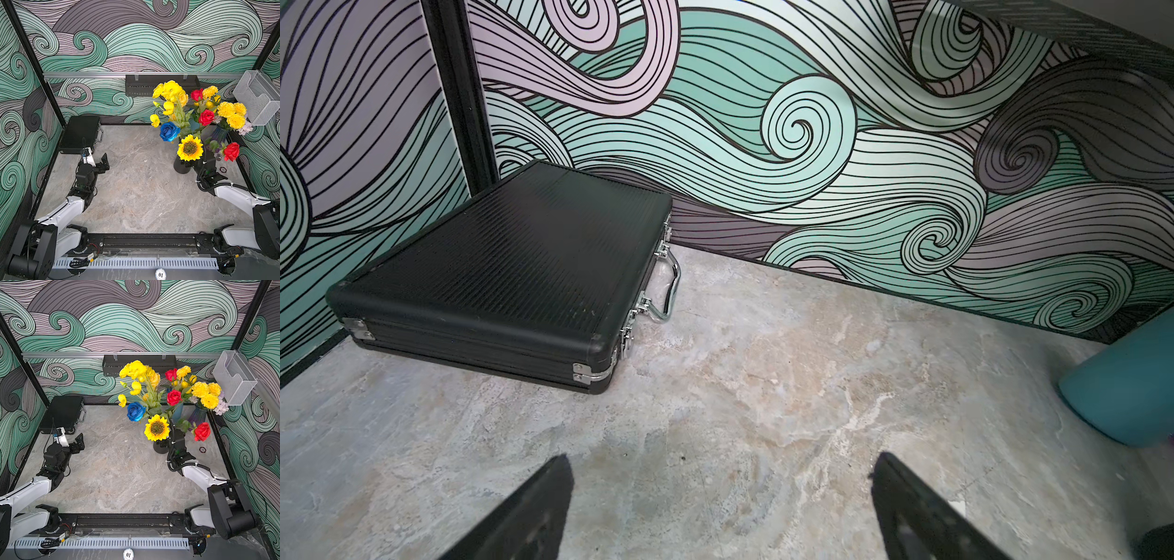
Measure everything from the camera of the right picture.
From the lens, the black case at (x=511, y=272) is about 29.2 cm away.
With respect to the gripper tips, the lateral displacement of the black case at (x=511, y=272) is 19.4 cm to the left.
